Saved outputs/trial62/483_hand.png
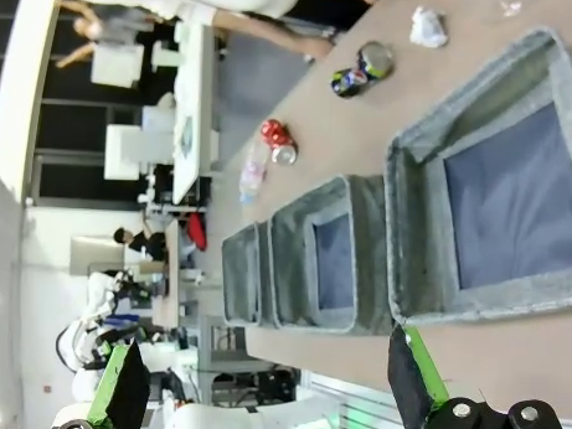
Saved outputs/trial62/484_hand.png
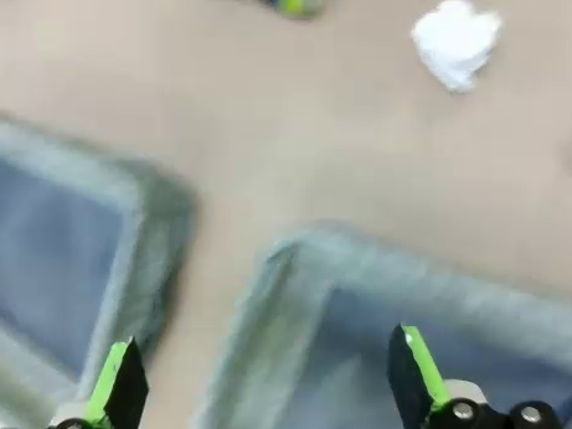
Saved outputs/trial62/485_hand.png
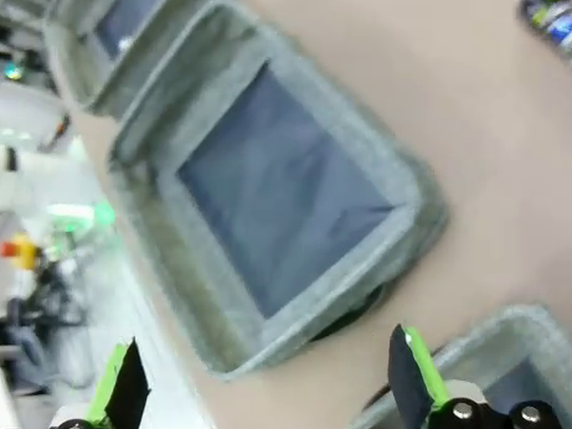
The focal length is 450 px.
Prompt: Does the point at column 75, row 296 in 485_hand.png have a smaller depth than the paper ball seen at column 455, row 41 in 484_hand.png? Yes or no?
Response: No.

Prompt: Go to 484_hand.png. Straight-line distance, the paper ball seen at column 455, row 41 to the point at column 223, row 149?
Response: Approx. 18.1 cm.

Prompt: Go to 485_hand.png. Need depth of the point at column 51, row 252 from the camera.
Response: Approx. 80.4 cm.

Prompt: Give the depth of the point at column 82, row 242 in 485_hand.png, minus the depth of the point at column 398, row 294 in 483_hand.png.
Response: 30.3 cm.

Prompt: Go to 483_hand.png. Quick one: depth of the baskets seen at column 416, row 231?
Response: Approx. 53.4 cm.

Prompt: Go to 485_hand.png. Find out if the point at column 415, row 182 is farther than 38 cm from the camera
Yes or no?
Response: No.

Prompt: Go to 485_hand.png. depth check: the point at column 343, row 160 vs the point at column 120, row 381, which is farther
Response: The point at column 343, row 160.

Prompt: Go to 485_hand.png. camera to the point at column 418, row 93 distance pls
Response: Approx. 36.7 cm.

